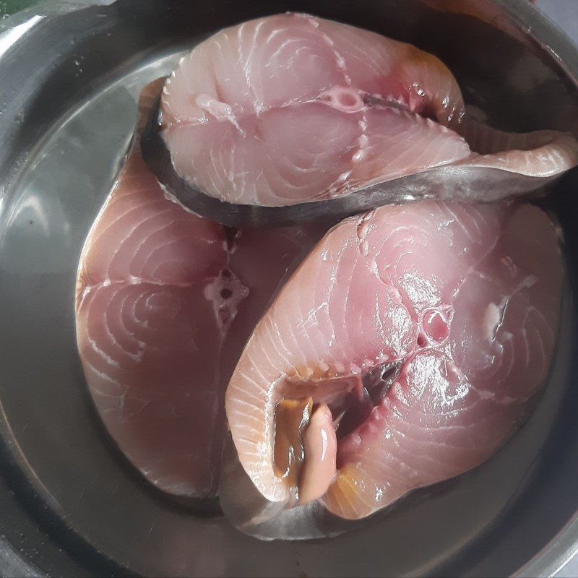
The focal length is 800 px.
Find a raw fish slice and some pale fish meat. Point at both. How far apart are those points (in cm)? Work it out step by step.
Raw fish slice: at (172, 321), depth ≈ 28.2 cm
Pale fish meat: at (393, 360), depth ≈ 25.9 cm
Gap across the image ≈ 7.6 cm
Depth gap = 28.2 - 25.9 = 2.3 cm
Distance = √(gap across the image² + depth gap²) = √(7.6² + 2.3²) = 7.9 cm
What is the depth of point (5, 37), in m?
0.280
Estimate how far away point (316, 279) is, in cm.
25.2
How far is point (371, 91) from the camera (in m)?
0.272
